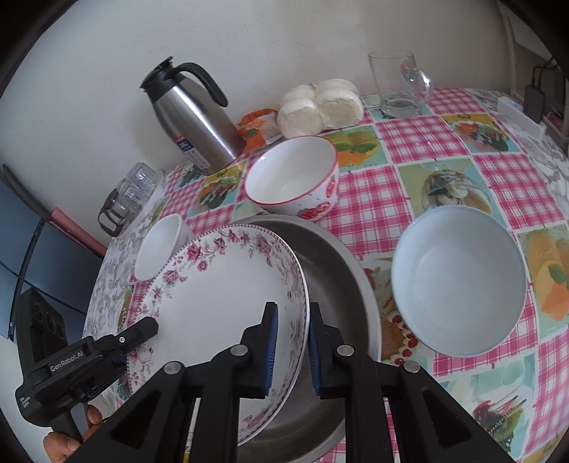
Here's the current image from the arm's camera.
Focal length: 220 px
The plain white bowl at 160,245: less than 14 centimeters from camera? -> No
The floral-rimmed white plate at 221,295: less than 7 centimeters from camera? -> No
The steel pan at 338,285: less than 10 centimeters from camera? -> No
The steel thermos jug at 195,120: less than 20 centimeters from camera? -> No
The red-rimmed strawberry bowl at 294,177: less than 60 centimeters from camera? -> Yes
The orange packet at 259,128: less than 23 centimeters from camera? -> No
Is the pale blue bowl at 458,281 or the point at 211,91 the nearer one? -> pale blue bowl at 458,281
